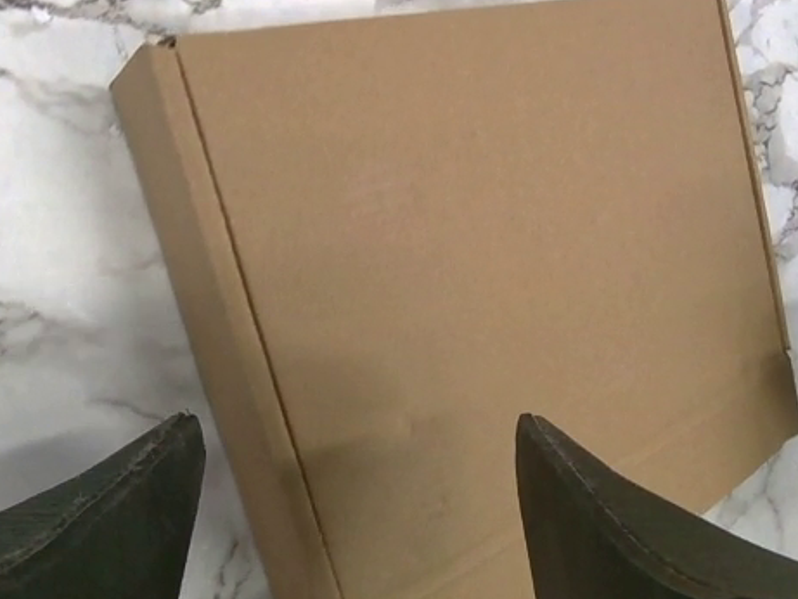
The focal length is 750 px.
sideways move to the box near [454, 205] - Right: 2 cm.
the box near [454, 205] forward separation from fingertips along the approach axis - 6 cm.
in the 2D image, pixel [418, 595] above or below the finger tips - Below.
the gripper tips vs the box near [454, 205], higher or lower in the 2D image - Lower.
